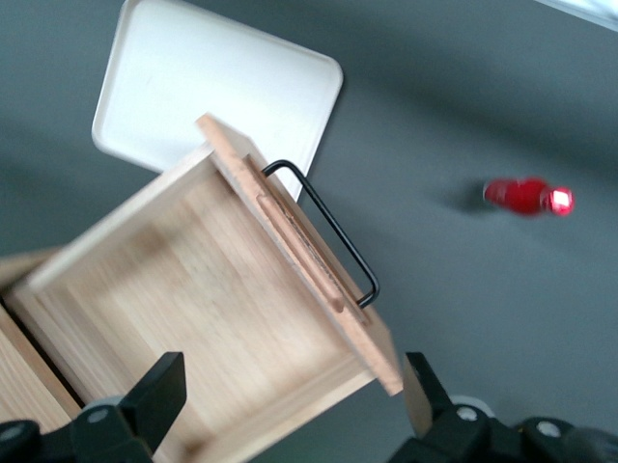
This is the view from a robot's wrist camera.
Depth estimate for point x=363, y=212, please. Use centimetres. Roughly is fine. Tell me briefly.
Point x=363, y=212 is at a depth of 62cm.
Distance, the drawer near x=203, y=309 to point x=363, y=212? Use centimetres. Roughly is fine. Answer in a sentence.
In the real scene, the drawer near x=203, y=309 and point x=363, y=212 are separated by 30cm, point to point.
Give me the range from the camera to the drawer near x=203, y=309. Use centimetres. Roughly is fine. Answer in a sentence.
The estimated depth of the drawer near x=203, y=309 from the camera is 45cm.
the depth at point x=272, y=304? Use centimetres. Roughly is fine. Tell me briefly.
The camera's distance to point x=272, y=304 comes out to 44cm.
